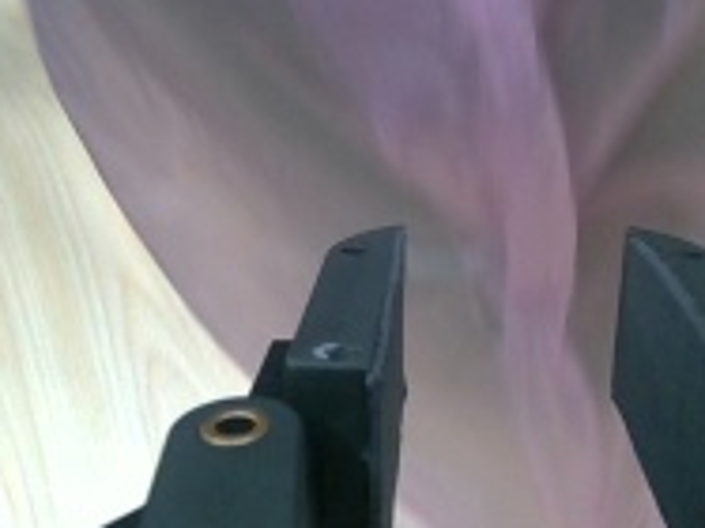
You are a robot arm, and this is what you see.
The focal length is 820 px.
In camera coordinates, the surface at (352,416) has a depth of 73 mm.
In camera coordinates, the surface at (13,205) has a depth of 384 mm.
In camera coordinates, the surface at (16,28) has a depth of 473 mm.
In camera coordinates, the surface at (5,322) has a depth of 343 mm.
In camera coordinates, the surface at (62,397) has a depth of 315 mm.
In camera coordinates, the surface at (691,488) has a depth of 77 mm.
